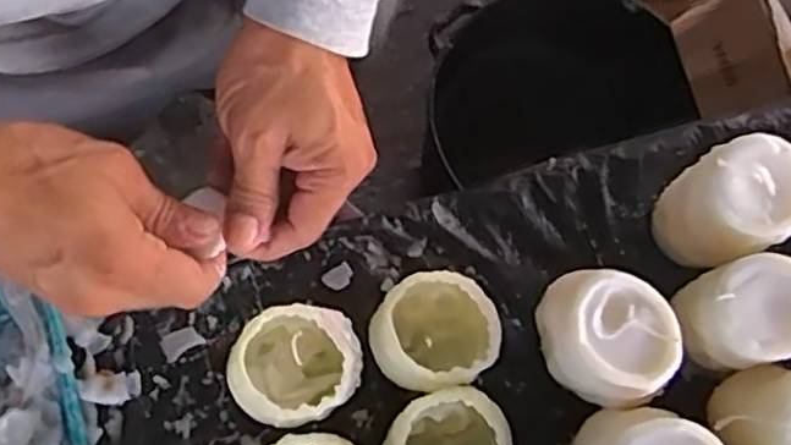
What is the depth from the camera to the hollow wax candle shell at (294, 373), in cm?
50.7
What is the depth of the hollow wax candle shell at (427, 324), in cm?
51.0
